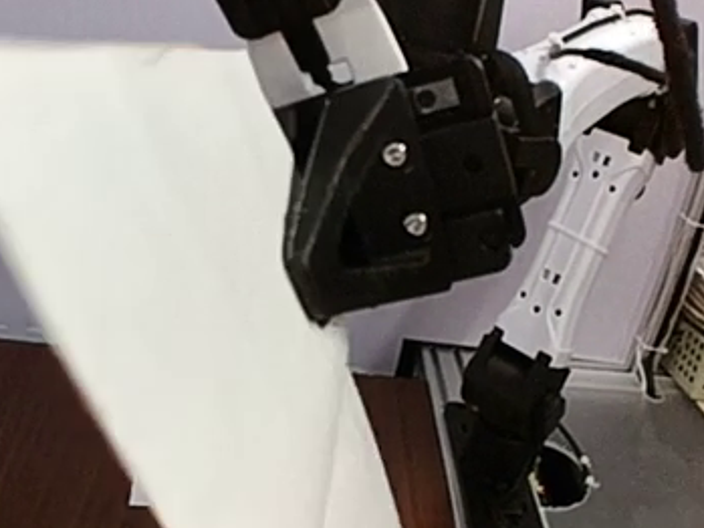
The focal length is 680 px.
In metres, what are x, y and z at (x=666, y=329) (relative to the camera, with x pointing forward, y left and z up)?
(0.788, -0.395, -0.075)

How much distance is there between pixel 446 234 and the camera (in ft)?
0.657

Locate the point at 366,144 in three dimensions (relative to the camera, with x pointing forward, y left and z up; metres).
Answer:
(0.172, -0.004, 0.031)

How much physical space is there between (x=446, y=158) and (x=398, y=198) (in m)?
0.025

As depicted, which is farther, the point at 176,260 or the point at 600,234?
the point at 600,234

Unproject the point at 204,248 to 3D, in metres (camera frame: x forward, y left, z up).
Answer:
(0.100, 0.022, 0.002)

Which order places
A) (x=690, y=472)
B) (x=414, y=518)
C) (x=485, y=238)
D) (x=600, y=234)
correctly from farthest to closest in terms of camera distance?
(x=690, y=472), (x=414, y=518), (x=600, y=234), (x=485, y=238)

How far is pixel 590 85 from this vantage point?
0.381m

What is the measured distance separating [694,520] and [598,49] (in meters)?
0.467

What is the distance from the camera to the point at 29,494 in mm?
515

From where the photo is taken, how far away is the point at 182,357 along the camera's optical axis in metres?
0.082

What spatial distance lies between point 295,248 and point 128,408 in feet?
0.262

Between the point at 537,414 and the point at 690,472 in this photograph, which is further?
the point at 690,472

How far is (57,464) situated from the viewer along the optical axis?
0.553 m

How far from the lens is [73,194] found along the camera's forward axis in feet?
0.223

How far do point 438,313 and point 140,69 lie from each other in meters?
0.726

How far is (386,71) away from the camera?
0.675 ft

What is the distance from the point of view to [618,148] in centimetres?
50.9

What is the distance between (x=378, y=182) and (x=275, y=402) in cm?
9.3

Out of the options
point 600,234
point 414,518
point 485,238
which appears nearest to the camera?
point 485,238

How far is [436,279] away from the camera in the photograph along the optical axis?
0.195 metres

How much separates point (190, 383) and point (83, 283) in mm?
23

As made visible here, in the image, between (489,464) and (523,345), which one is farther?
(489,464)
